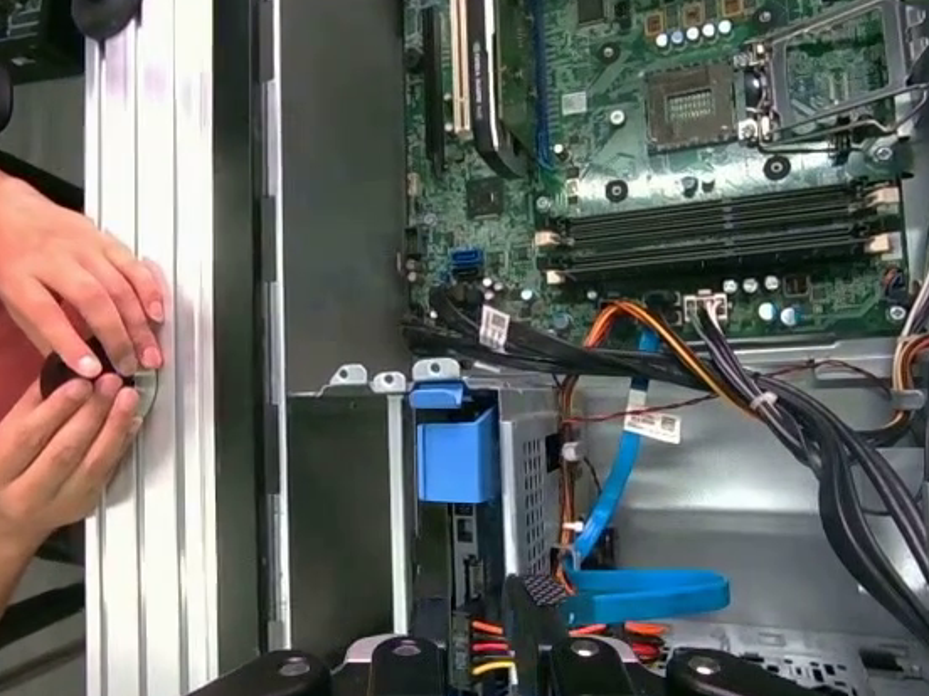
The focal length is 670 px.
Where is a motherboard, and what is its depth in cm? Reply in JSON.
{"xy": [658, 121], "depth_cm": 33.8}
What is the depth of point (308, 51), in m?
0.28
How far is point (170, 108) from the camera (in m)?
0.50
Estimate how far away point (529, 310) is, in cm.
35.9
